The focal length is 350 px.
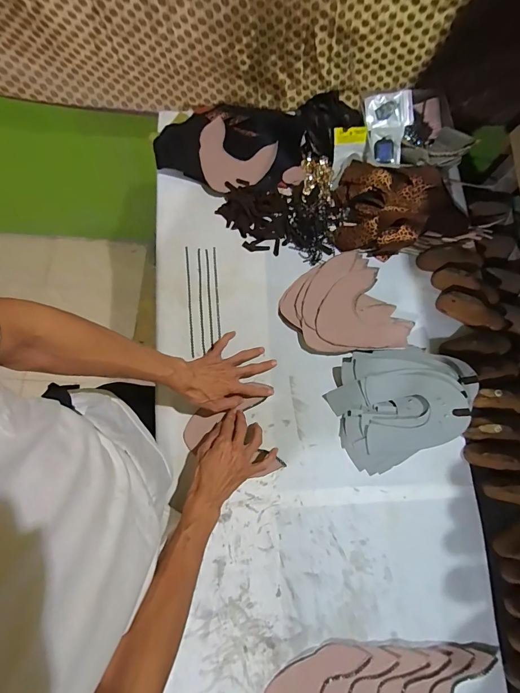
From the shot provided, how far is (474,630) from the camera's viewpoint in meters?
0.580

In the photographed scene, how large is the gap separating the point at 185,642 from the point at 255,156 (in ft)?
3.059

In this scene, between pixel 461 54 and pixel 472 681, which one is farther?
pixel 461 54

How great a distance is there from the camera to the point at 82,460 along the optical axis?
34.5 centimetres

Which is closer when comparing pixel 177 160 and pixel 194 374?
pixel 194 374

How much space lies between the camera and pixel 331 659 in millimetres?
562

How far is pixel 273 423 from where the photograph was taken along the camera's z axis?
64.8cm

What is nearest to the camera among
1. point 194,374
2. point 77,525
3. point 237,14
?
point 77,525

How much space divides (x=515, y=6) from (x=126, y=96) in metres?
0.872

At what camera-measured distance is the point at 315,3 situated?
2.260 feet

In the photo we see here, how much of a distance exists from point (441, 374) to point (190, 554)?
1.613 ft

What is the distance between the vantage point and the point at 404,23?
2.347 ft

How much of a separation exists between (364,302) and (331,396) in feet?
0.665

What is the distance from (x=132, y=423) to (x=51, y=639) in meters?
0.370

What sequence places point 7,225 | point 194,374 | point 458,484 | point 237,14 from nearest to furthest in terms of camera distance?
point 194,374, point 458,484, point 237,14, point 7,225

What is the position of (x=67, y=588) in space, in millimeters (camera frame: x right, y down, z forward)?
(-136, 172, 245)

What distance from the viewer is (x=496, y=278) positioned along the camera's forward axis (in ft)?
2.559

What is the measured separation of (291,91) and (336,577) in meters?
1.064

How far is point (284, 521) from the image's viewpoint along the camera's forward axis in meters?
0.609

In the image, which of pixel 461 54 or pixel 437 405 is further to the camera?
pixel 461 54

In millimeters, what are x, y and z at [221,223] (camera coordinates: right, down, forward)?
(-82, -264, 742)

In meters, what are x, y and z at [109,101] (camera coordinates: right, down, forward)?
(-0.391, -0.636, 0.897)

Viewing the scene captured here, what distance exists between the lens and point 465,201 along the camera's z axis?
0.802 meters
